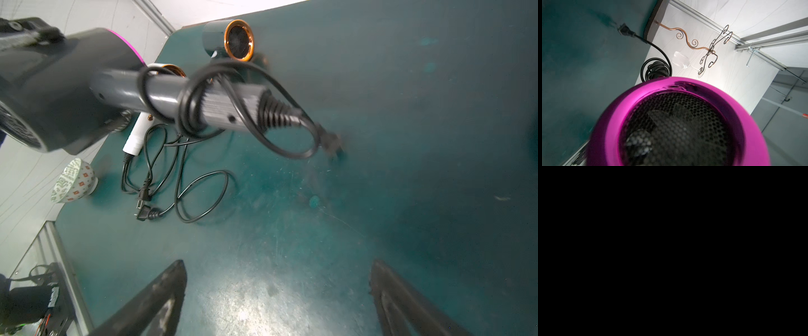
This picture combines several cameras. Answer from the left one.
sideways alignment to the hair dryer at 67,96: left: 17.8cm
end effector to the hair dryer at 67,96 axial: 10.3cm
